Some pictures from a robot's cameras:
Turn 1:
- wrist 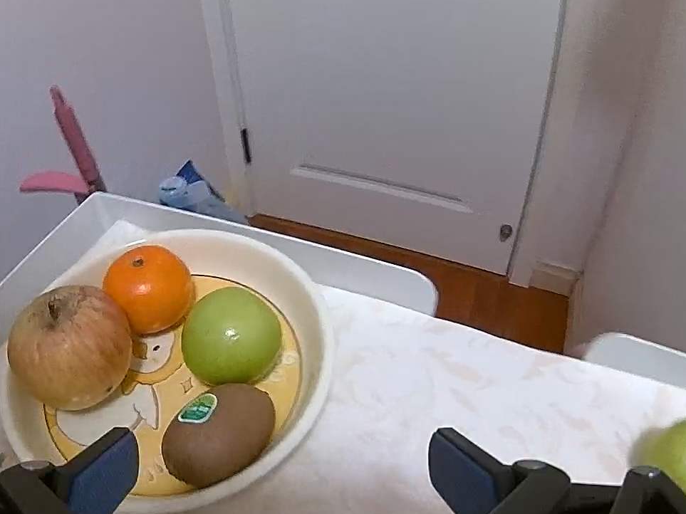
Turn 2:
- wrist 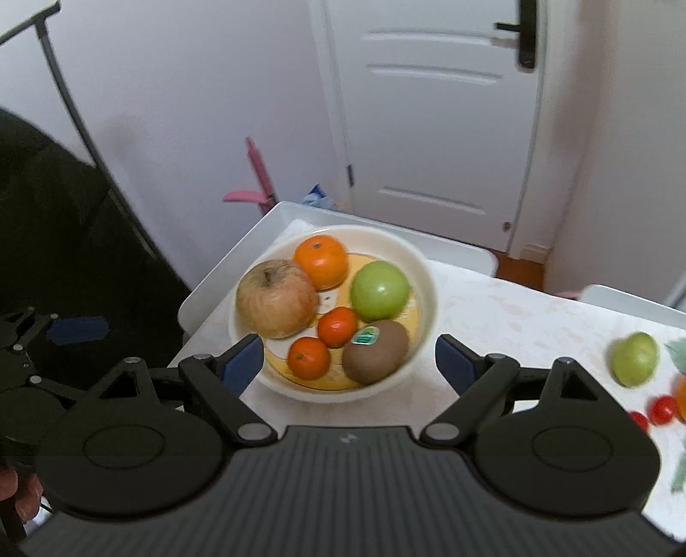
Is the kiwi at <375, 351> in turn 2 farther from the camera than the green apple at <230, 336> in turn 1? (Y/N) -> N
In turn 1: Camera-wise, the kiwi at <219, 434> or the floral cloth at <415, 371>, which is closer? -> The kiwi
